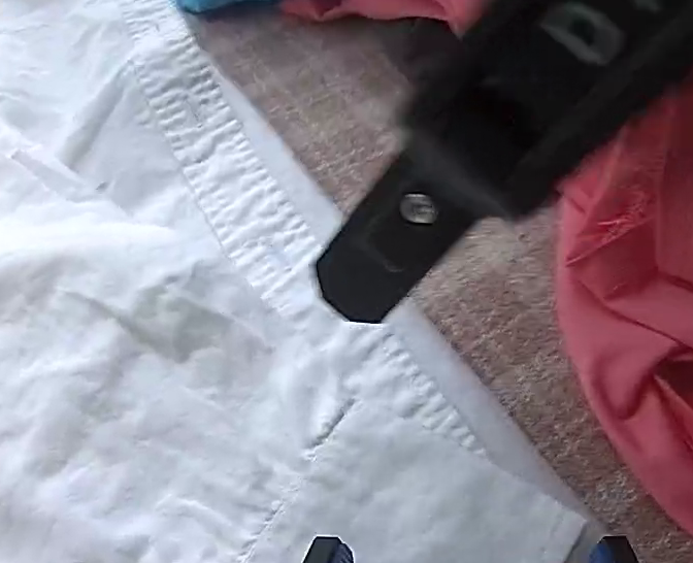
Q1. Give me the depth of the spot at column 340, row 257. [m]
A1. 0.120 m.

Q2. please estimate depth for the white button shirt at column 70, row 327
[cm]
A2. Around 15.1 cm.

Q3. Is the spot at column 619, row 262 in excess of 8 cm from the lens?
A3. Yes

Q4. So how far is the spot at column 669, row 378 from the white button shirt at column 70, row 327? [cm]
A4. Somewhere around 15.0 cm.

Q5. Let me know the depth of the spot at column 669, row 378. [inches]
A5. I'd estimate 5.5 in.

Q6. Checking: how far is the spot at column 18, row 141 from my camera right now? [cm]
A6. Close to 20.5 cm.

